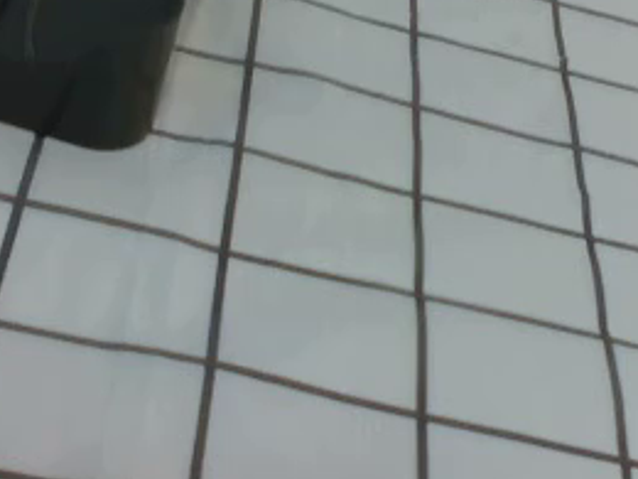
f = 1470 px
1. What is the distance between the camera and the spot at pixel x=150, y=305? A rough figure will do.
33 centimeters
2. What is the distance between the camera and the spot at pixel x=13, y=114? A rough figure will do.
36 centimeters
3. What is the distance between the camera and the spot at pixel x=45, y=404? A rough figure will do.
30 centimeters
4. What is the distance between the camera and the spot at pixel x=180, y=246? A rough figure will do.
35 centimeters
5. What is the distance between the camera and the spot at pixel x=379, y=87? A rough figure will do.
42 centimeters
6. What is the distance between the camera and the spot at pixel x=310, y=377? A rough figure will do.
32 centimeters
